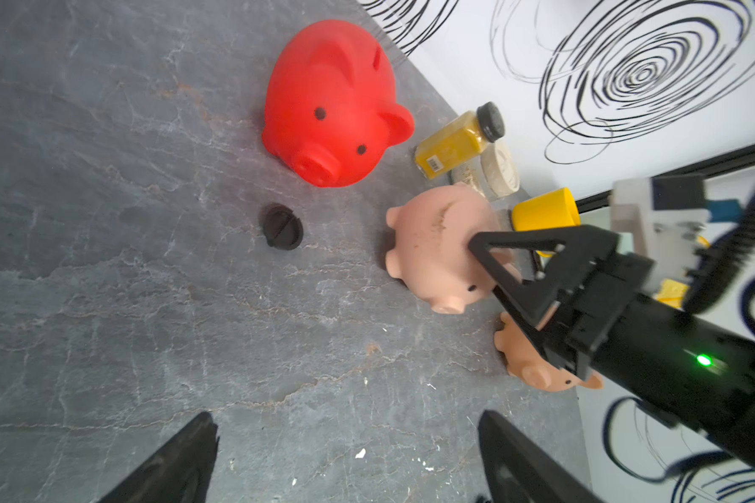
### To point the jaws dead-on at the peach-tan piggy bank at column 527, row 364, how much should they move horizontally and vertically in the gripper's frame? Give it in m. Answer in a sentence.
To line the gripper up with the peach-tan piggy bank at column 527, row 364 in its own frame, it should move 0.25 metres to the right and 0.21 metres down.

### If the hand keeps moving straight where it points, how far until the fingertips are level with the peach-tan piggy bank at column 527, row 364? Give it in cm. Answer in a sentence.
Depth-wise, along the approach, the peach-tan piggy bank at column 527, row 364 lies in front of the fingers by 22 centimetres.

